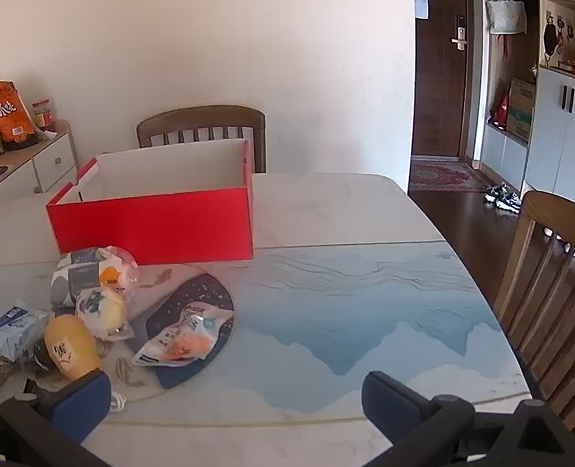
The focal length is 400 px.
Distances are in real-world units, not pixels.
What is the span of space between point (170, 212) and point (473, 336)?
0.398 metres

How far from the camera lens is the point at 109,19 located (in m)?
1.166

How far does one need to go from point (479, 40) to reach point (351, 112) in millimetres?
2004

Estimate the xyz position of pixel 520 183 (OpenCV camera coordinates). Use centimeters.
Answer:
(158.1, -37.8, 237.7)

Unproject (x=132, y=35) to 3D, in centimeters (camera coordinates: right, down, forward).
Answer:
(-51.5, -71.3, 120.9)

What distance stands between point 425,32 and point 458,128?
2.812 ft

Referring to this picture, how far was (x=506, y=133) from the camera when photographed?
243.5 centimetres

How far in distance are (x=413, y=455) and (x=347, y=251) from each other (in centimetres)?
49.7

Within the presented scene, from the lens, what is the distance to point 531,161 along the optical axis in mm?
2207

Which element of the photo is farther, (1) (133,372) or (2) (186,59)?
(2) (186,59)

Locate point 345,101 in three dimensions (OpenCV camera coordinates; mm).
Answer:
(224, -495, 1438)

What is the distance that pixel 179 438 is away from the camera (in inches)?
11.80

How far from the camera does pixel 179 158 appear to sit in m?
0.684

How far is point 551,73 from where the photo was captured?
183.8 cm

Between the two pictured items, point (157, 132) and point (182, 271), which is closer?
point (182, 271)

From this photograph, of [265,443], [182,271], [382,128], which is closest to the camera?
[265,443]

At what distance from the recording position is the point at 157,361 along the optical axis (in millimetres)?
375

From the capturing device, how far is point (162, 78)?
1.306 meters

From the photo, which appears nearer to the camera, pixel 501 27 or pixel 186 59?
pixel 186 59

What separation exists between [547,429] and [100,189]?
0.746 m

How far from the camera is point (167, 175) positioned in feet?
2.276

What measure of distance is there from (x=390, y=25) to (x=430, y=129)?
79.41 inches

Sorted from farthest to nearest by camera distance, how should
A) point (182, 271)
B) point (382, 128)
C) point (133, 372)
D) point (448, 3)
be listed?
1. point (448, 3)
2. point (382, 128)
3. point (182, 271)
4. point (133, 372)
